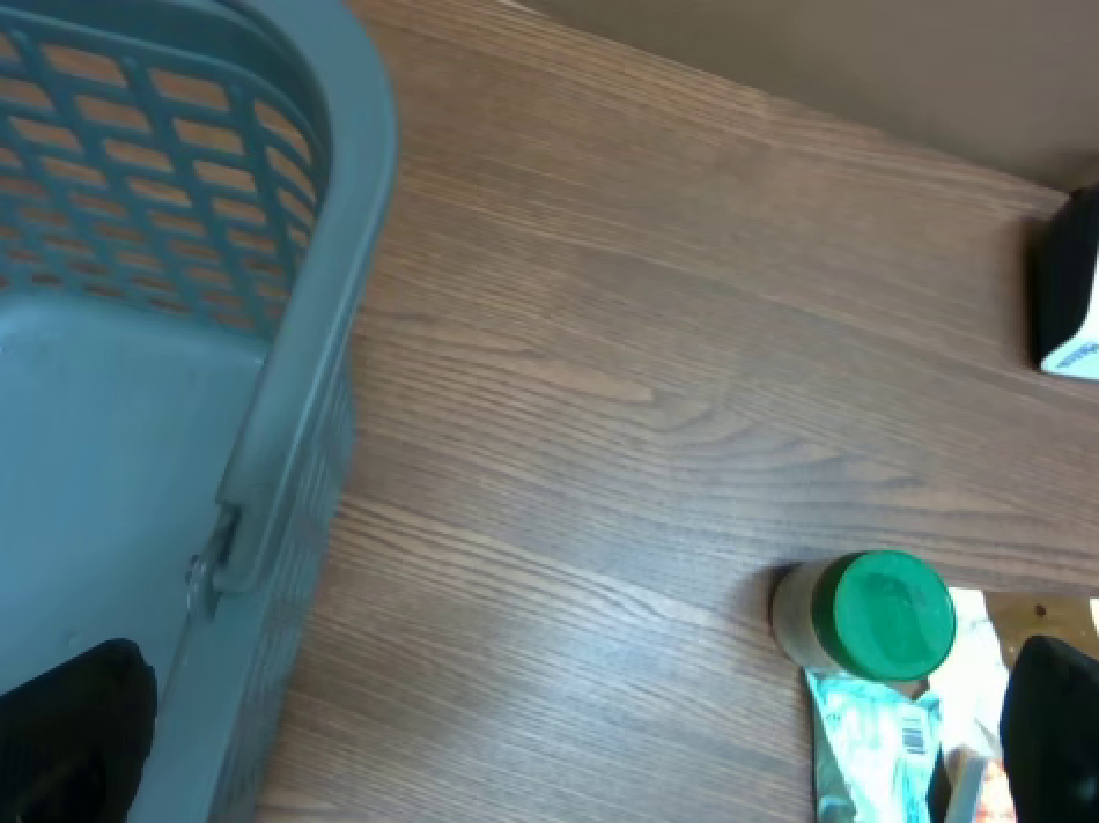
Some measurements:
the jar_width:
6cm
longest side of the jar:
10cm
